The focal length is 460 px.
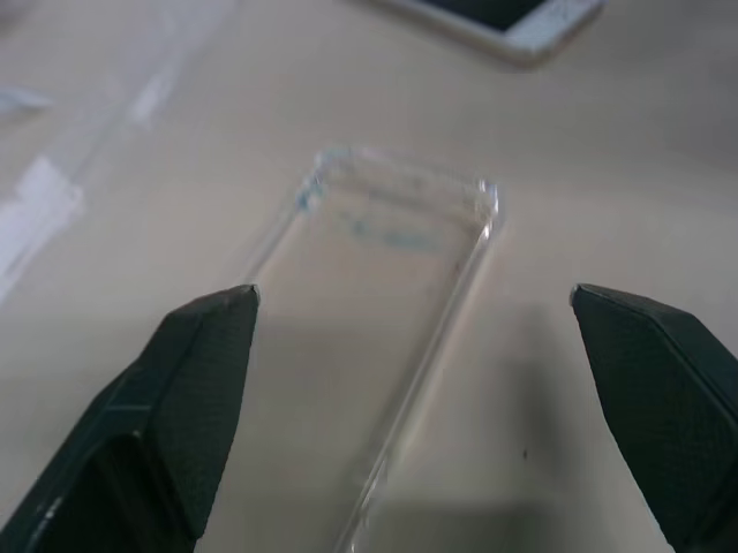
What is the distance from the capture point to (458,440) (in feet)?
0.319

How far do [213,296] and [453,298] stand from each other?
2.27 inches

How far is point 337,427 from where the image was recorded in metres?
0.100

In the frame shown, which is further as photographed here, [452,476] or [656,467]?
[452,476]

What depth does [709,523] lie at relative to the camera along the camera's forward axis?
0.061m

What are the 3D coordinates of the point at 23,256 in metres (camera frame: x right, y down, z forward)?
(-0.103, -0.007, 0.133)

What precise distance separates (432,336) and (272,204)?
0.063 metres

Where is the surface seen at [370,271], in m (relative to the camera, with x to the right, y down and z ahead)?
(0.000, -0.002, 0.121)

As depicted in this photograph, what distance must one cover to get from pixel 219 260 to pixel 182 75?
9.3 centimetres

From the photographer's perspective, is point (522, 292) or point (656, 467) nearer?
point (656, 467)

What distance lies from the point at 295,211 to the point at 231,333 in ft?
0.180

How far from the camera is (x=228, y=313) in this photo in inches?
3.45

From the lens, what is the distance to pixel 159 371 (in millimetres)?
63

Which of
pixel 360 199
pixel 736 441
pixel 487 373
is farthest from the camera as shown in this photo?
pixel 360 199

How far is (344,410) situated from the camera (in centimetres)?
10.2

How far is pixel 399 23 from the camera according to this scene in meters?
0.179

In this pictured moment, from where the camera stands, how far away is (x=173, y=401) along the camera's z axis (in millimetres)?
62

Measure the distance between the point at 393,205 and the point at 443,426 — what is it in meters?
0.063

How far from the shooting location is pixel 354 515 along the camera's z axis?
0.091m

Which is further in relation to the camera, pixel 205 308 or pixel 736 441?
pixel 205 308

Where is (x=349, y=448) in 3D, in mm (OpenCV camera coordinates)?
(-4, 37, 98)

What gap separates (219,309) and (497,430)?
63 mm

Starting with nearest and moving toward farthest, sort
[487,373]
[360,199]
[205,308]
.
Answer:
[205,308]
[487,373]
[360,199]
